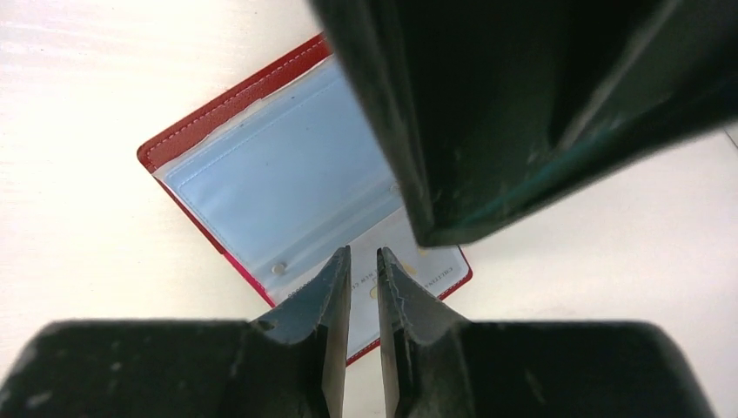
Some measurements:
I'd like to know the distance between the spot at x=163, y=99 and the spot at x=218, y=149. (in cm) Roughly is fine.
3 centimetres
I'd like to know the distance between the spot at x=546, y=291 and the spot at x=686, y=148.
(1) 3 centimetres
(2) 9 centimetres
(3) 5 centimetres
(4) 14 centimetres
4
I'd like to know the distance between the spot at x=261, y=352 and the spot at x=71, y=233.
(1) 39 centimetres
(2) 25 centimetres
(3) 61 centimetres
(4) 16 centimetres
4
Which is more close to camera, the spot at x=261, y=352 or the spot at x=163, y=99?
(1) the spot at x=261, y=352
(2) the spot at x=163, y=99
1
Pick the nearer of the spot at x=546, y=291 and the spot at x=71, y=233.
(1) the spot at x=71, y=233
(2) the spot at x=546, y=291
1
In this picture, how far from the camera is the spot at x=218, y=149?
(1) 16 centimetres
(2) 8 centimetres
1
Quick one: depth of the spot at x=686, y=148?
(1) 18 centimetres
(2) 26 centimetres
2
